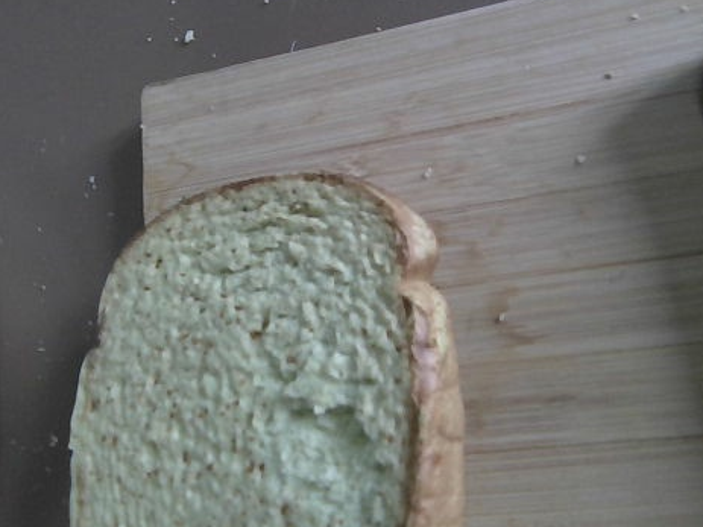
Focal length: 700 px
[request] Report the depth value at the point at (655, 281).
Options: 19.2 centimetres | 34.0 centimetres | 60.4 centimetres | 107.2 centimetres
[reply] 19.2 centimetres
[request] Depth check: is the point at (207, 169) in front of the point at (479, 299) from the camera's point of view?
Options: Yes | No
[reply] No
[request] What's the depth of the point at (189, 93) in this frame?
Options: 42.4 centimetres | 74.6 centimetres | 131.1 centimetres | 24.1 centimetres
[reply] 24.1 centimetres
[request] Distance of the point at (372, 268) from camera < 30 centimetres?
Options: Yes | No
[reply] Yes
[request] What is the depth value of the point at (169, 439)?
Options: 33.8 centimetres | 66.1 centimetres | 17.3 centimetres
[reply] 17.3 centimetres
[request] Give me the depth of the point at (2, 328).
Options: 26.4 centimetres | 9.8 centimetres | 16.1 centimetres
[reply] 26.4 centimetres
